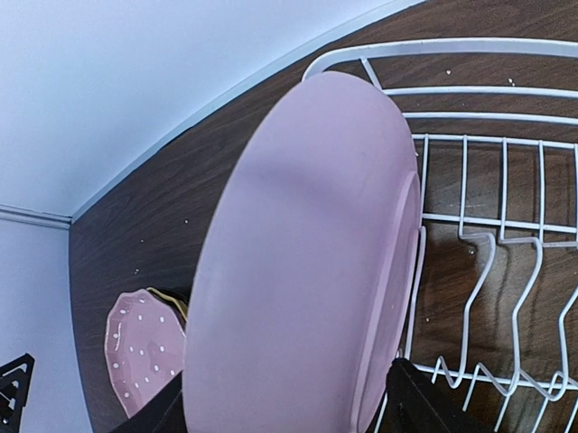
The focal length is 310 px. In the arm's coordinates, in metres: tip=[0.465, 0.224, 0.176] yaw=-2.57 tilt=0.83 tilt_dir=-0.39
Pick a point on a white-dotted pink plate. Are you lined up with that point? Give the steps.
White-dotted pink plate: at (145, 334)
Spot straight below the gripper: (405, 320)
Error right in the image ≈ -0.277 m
Error up in the image ≈ -0.030 m
Image right, in the arm's axes = (cos(yaw), sin(yaw)) = (cos(-2.57), sin(-2.57)) = (-0.841, -0.541)
Image up, in the arm's axes = (-sin(yaw), cos(yaw)) = (0.541, -0.841)
Move = error right × image right + error up × image up = -0.277 × (-0.841, -0.541) + (-0.030) × (0.541, -0.841) = (0.217, 0.175) m
Goal = tip + move = (0.465, 0.224) + (0.217, 0.175) = (0.682, 0.399) m
Distance to move = √(0.217² + 0.175²) = 0.279 m
Lined up (within 0.02 m)? 0.279 ≥ 0.02, so no
